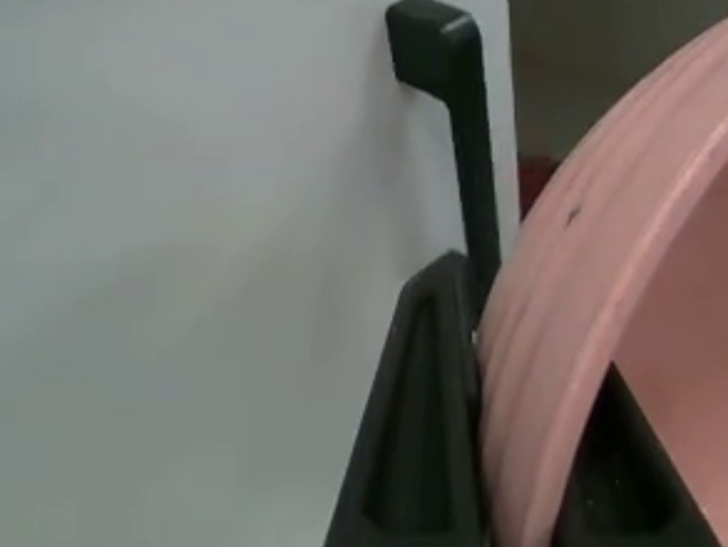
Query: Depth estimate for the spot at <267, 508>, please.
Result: 23.3 cm
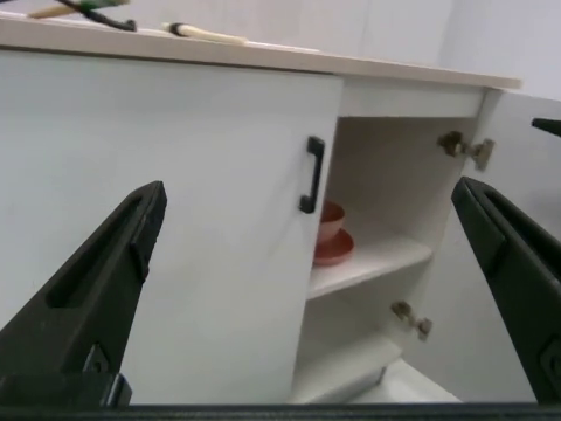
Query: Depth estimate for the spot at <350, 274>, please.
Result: 69.3 cm
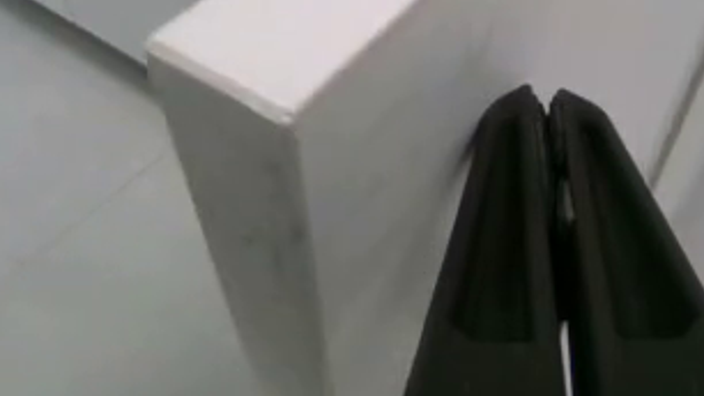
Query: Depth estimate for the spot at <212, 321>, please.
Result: 90.2 cm
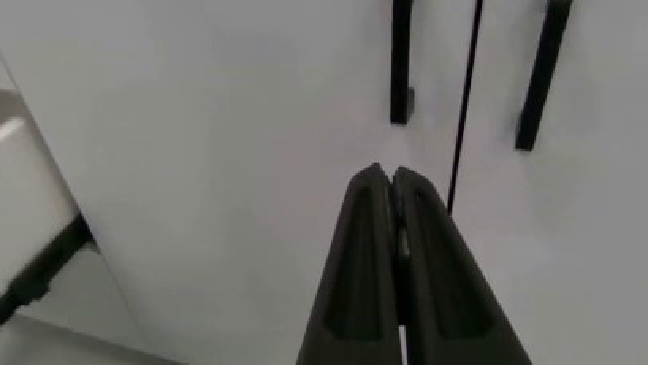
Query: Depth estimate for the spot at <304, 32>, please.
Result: 34.3 cm
